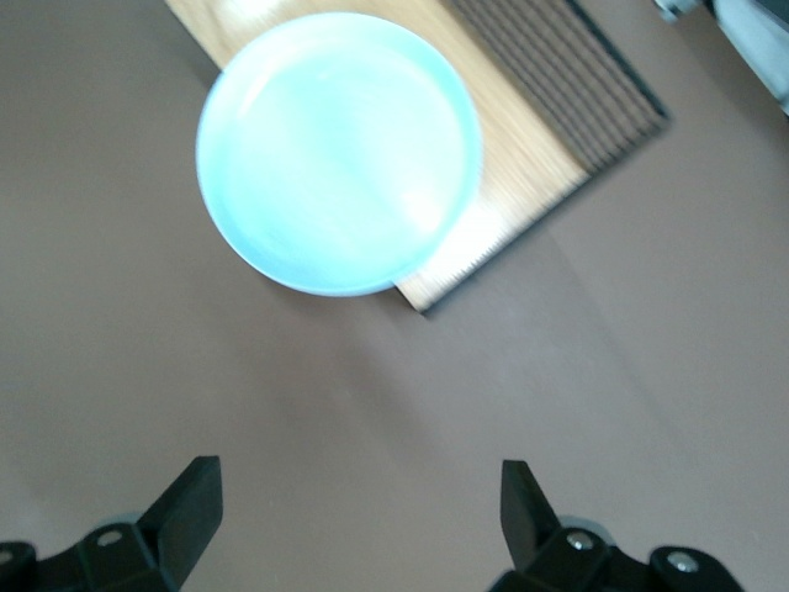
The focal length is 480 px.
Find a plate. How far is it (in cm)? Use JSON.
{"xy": [340, 138], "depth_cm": 32.5}
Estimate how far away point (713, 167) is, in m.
0.473
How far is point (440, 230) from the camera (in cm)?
31.7
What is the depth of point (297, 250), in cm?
32.3
